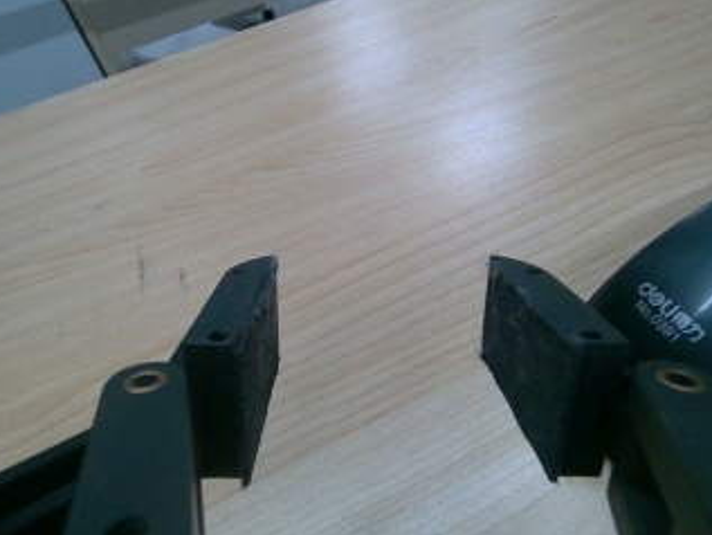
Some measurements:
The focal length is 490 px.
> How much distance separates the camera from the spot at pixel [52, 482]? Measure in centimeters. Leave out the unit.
6
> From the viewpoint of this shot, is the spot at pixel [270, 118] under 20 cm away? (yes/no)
no
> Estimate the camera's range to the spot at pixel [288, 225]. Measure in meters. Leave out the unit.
0.26
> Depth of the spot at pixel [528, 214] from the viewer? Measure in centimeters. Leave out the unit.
24
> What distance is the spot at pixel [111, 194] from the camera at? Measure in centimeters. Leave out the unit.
31
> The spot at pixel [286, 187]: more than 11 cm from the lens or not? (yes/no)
yes
